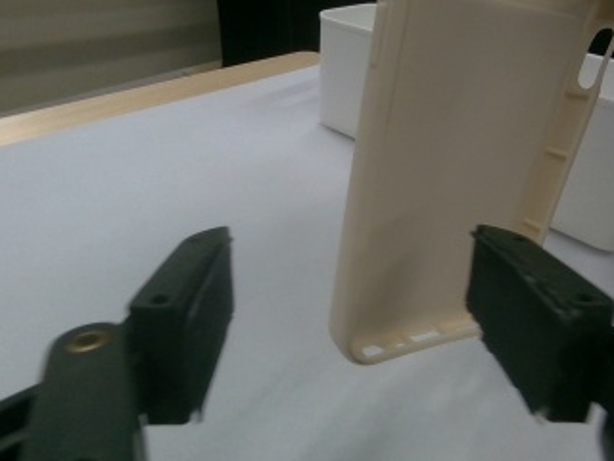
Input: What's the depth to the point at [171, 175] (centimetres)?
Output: around 30.4 centimetres
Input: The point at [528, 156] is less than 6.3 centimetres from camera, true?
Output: nope
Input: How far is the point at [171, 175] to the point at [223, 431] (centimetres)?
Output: around 19.3 centimetres
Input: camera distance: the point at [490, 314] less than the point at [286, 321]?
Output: yep
